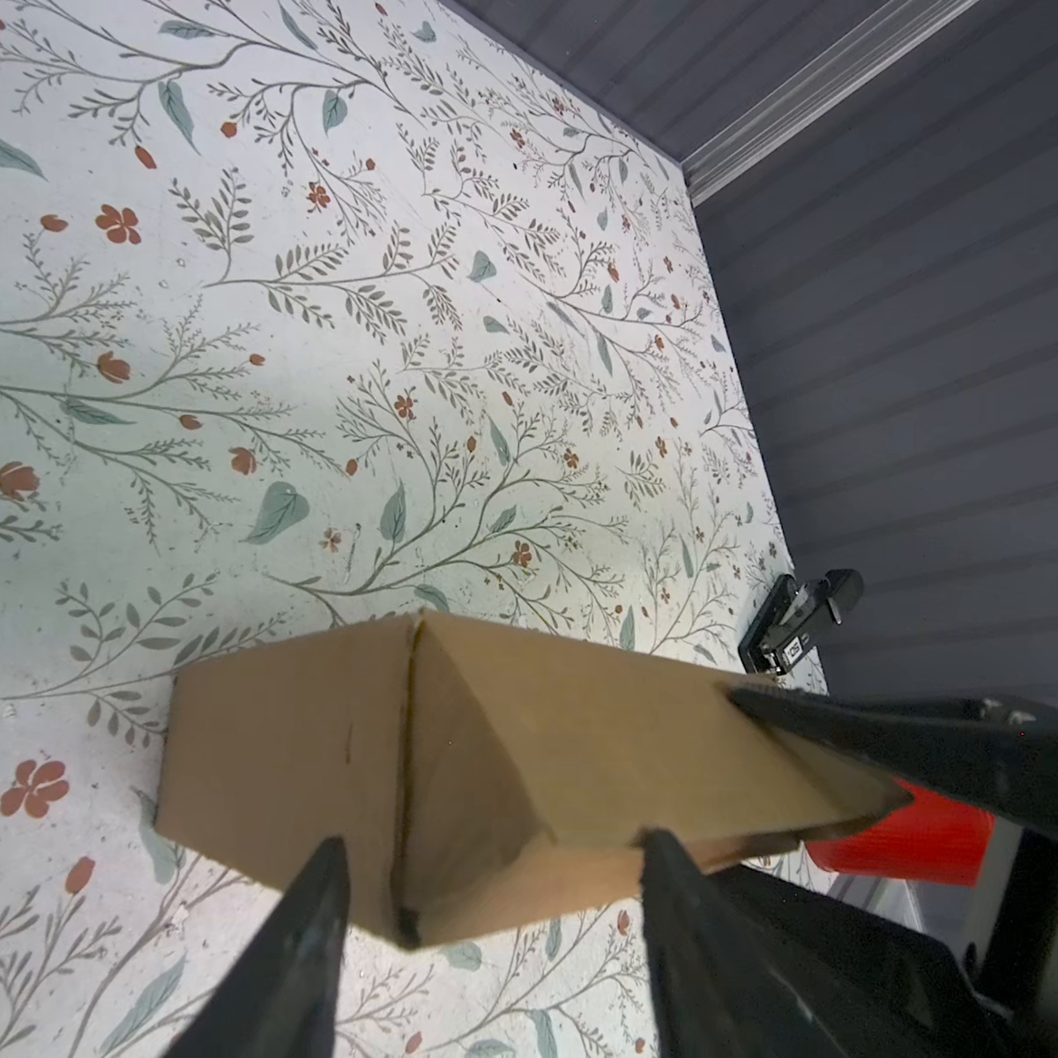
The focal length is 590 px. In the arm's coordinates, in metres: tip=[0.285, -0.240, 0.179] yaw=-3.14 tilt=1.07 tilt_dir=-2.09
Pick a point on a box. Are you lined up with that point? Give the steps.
Box: at (515, 734)
Going straight down, the gripper lands at: (491, 864)
Offset right in the image ~ -0.003 m
Offset up in the image ~ 0.018 m
Image right, in the arm's axes = (cos(yaw), sin(yaw)) = (cos(-3.14), sin(-3.14)) = (-1.000, -0.002)
Image up, in the arm's axes = (-sin(yaw), cos(yaw)) = (0.002, -1.000)
Move = offset right * image right + offset up * image up = -0.003 * (-1.000, -0.002) + 0.018 * (0.002, -1.000) = (0.003, -0.018) m
Target = tip + move = (0.285, -0.240) + (0.003, -0.018) = (0.288, -0.258) m
Length of the move = sqrt(0.003**2 + (-0.018)**2) = 0.018 m
Lined up (within 0.02 m)? 0.018 < 0.02, so yes
